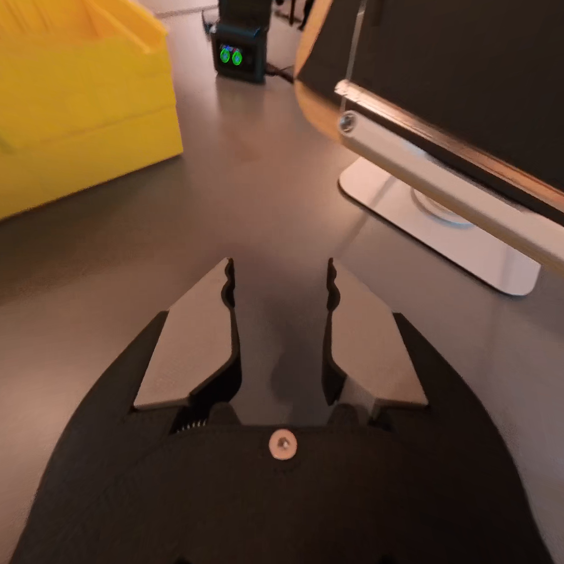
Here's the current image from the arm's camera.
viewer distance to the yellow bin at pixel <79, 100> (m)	0.180
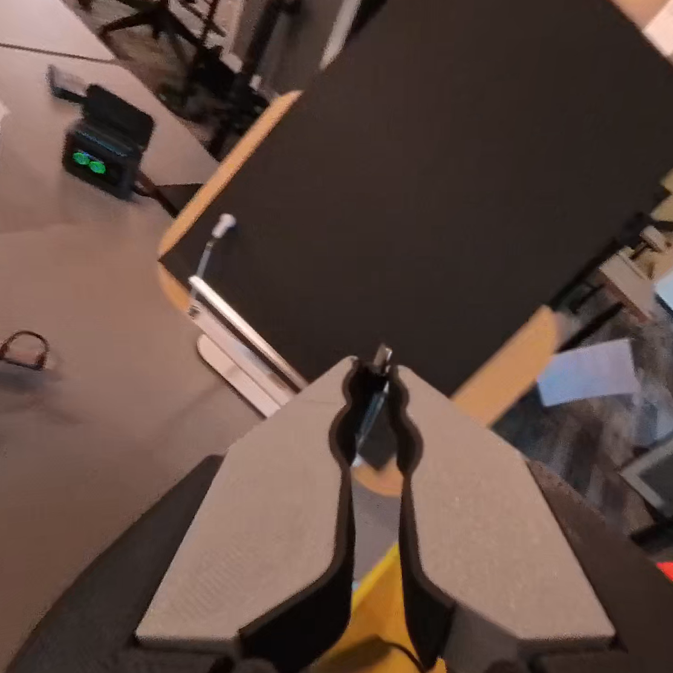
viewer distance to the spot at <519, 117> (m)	0.458
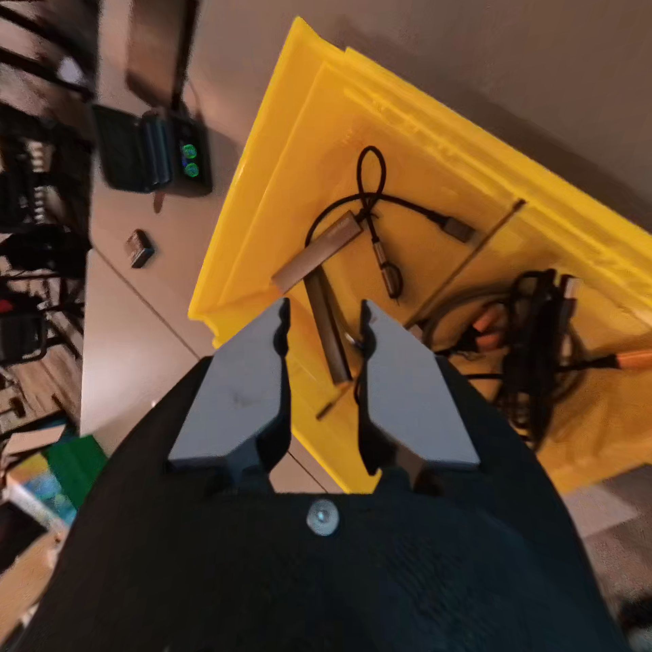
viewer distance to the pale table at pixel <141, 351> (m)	0.512
